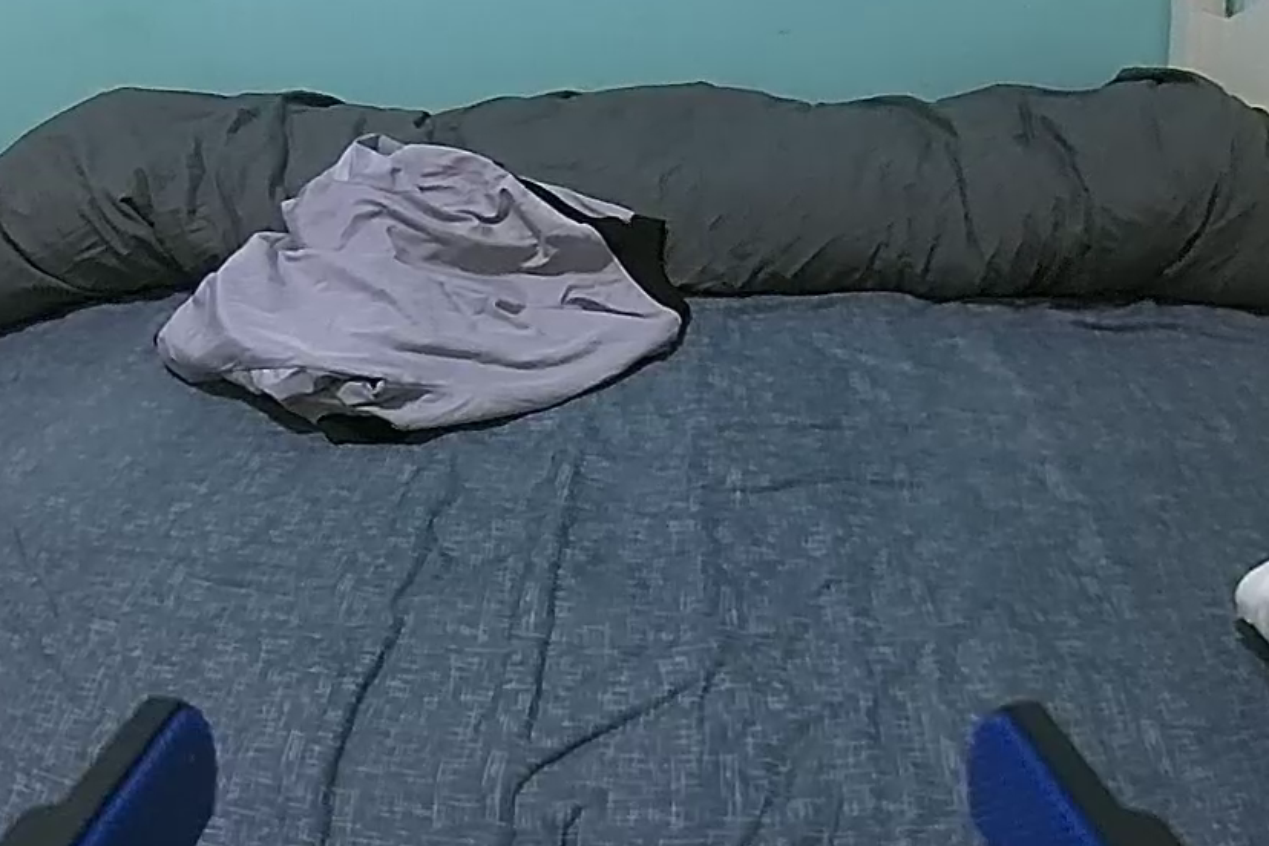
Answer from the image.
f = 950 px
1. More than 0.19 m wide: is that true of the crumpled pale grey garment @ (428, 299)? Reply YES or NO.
YES
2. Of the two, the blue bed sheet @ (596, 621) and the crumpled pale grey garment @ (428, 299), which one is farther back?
the crumpled pale grey garment
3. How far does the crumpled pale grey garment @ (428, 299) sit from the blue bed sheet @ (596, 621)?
0.385 m
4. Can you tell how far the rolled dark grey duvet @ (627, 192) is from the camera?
1.017 m
